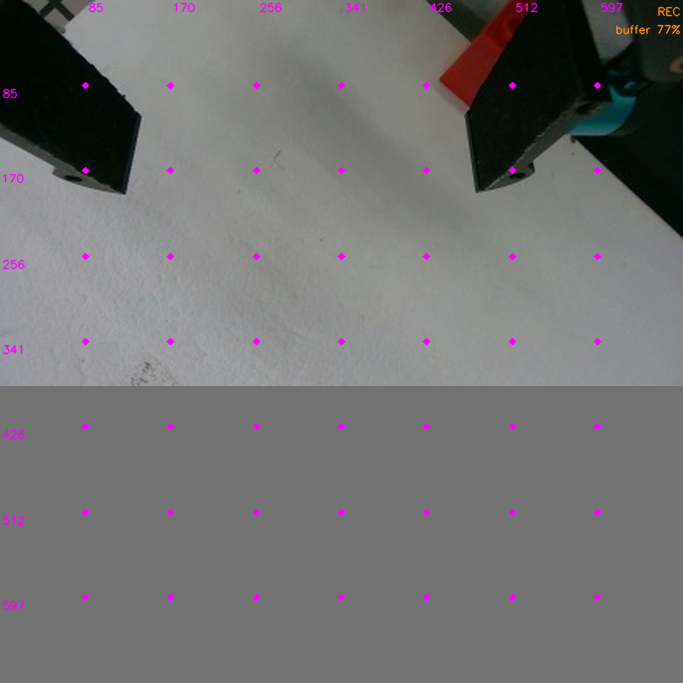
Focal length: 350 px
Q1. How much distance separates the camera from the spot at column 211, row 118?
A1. 15.0 centimetres

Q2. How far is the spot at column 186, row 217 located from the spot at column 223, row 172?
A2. 2.5 centimetres

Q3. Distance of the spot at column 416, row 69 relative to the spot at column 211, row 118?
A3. 9.2 centimetres

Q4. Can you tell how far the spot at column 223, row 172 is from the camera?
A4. 15.0 centimetres

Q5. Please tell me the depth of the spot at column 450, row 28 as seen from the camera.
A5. 15.7 centimetres

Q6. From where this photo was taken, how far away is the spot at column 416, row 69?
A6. 15.6 centimetres

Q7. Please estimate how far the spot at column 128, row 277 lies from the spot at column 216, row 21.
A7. 11.6 centimetres

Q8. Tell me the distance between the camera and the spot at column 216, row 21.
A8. 15.1 centimetres

